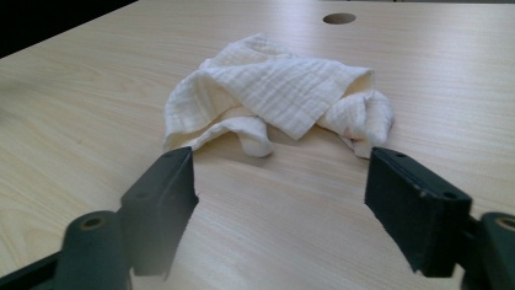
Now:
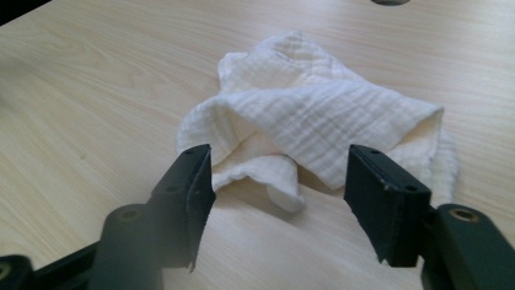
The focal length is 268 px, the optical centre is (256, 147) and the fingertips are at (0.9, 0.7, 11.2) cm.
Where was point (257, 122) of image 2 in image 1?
[230, 86]
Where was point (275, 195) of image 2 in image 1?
[247, 143]
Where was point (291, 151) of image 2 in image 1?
[260, 109]
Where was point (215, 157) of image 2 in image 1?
[197, 123]
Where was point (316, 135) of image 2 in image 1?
[278, 95]
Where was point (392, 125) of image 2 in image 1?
[336, 83]
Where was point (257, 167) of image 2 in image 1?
[232, 121]
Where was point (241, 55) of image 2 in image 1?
[218, 53]
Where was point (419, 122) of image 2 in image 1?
[356, 78]
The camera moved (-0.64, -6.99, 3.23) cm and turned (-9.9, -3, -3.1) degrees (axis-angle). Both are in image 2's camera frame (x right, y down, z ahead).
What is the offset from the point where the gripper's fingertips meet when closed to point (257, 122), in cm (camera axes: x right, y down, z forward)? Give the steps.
In image 1: (230, 86)
Lens distortion: small
Corrected for the turn = (230, 86) rotated by (9.9, 3, 3.1) degrees = (248, 34)
Parallax in y = 34 - 122 = -88 px
Pixels from centre = 34 - 147 = -113 px
Depth = (focal length × move down - pixels from centre × move ahead) / parallax = (268 × (-6.99) - (-113) × 3.23) / (-88) = (-1873.32 - (-364.99)) / (-88) = -1508.33 / (-88) = 17.1 cm
Right of the camera = (x - centre x) × depth / focal length = (257 - 256) × 17.1 / 268 = 0.1 cm
Down from the camera = (y - centre y) × depth / focal length = (122 - 147) × 17.1 / 268 = -1.6 cm
From the fingertips = (right, down, depth) - fingertips = (0.1, -1.6, 17.1) - (0.9, 0.7, 11.2) = (-0.8, -2.3, 5.9) cm
Would closing now pinch that exact spot? no
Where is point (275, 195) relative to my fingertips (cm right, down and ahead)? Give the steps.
In image 1: (247, 143)
Lens distortion: small
Corrected for the turn = (247, 143) rotated by (9.9, 3, 3.1) degrees = (263, 96)
Parallax in y = 96 - 195 = -99 px
Pixels from centre = 96 - 147 = -51 px
Depth = (focal length × move down - pixels from centre × move ahead) / parallax = (268 × (-6.99) - (-51) × 3.23) / (-99) = (-1873.32 - (-164.73)) / (-99) = -1708.59 / (-99) = 17.3 cm
Right of the camera = (x - centre x) × depth / focal length = (275 - 256) × 17.3 / 268 = 1.2 cm
Down from the camera = (y - centre y) × depth / focal length = (195 - 147) × 17.3 / 268 = 3.1 cm
From the fingertips = (right, down, depth) - fingertips = (1.2, 3.1, 17.3) - (0.9, 0.7, 11.2) = (0.3, 2.4, 6.1) cm
Would closing now pinch that exact spot? no
